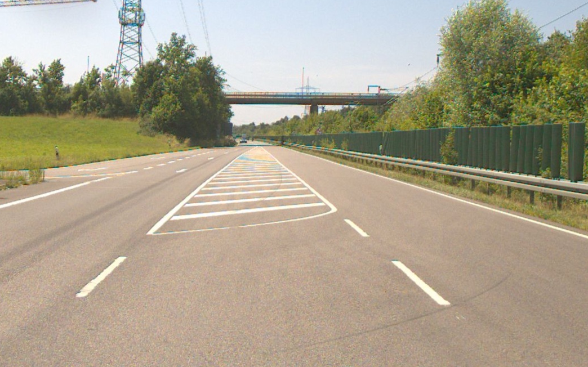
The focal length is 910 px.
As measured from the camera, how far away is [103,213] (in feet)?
59.5

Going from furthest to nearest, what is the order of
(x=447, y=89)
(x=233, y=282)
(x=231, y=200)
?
(x=447, y=89), (x=231, y=200), (x=233, y=282)

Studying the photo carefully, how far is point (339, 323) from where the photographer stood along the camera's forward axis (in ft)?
25.5

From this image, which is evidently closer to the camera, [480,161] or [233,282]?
[233,282]

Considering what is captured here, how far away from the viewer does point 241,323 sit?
7688mm

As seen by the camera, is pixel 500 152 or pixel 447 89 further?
pixel 447 89

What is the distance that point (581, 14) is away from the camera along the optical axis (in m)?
30.0

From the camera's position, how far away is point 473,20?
128 feet

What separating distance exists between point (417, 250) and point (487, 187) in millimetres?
14725

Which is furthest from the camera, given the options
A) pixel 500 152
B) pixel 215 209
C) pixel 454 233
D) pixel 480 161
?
pixel 480 161

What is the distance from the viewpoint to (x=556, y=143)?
21449 mm

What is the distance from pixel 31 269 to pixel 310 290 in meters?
3.44

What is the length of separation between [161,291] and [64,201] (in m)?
12.3

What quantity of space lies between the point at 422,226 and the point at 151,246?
220 inches

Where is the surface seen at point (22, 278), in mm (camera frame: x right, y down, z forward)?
(-2963, 999, 9790)

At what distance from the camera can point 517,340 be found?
7.21 metres

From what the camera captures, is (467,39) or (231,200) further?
(467,39)

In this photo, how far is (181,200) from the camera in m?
22.5

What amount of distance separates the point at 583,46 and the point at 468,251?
1844 cm

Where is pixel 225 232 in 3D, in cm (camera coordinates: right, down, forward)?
(-114, 77, 1497)

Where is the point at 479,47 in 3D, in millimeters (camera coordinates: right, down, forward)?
(7593, -5321, 37831)

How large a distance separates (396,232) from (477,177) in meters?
12.4

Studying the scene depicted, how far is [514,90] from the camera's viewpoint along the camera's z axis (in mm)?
33651
